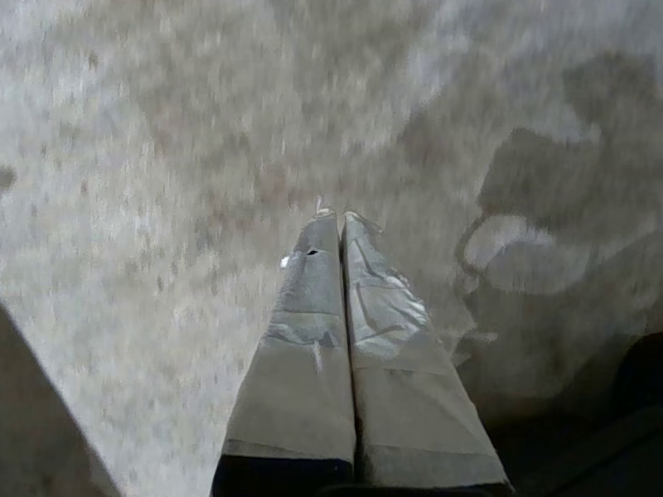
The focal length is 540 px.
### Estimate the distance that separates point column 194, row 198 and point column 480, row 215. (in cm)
25.5 cm

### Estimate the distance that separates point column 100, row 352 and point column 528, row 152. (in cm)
43.6 cm

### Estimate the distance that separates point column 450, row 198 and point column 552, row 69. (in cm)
13.2 cm

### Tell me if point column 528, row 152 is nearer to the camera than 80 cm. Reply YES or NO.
YES

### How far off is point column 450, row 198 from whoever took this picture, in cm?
48.2 cm

